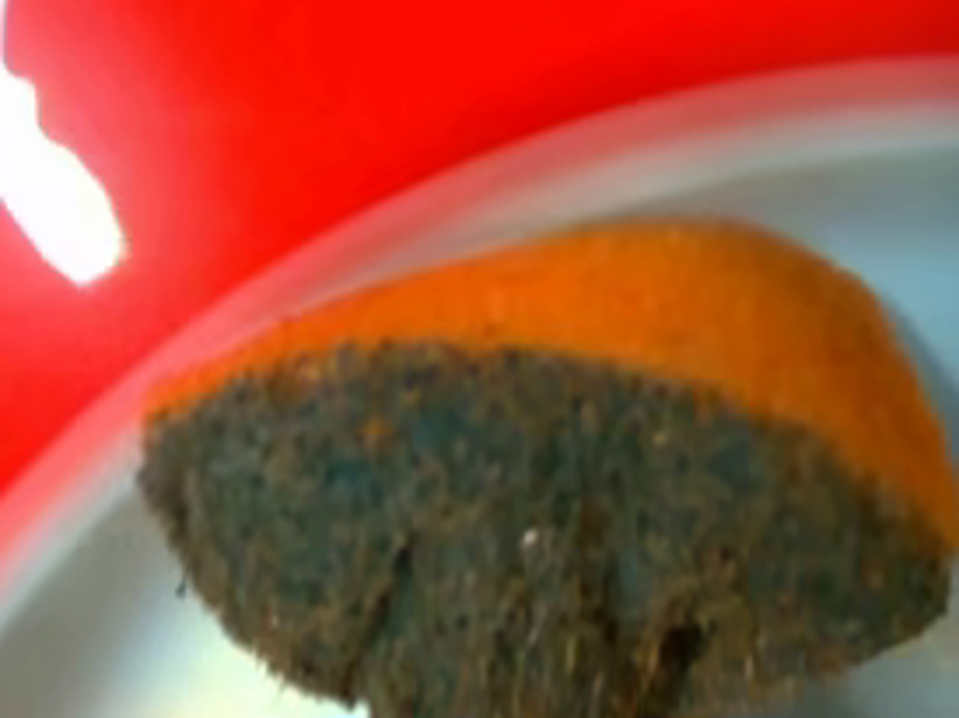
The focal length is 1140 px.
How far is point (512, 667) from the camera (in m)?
0.066
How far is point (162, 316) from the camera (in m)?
0.091
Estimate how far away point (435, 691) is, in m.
0.067
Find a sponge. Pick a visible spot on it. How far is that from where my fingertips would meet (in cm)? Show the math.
Where the fingertips would meet: at (515, 685), depth ~ 9.5 cm
Sponge: at (551, 492), depth ~ 6.7 cm
Ahead = object depth - fingertip depth = 6.7 - 9.5 = -2.8 cm
Right of the fingertips ~ 0.2 cm
Down from the fingertips ~ -2.1 cm
Distance = sqrt(ahead**2 + right**2 + down**2) = sqrt((-2.8)**2 + 0.2**2 + (-2.1)**2) = 3.5 cm
